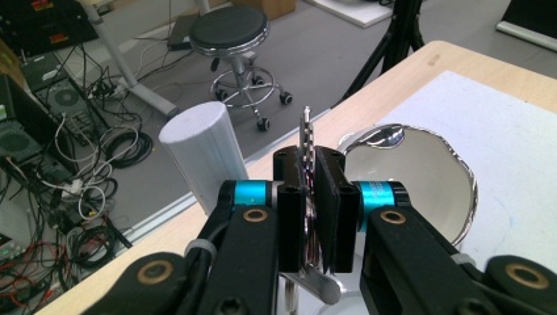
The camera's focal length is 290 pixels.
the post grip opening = 1.8 cm
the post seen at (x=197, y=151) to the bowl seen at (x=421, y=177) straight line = 27.0 cm
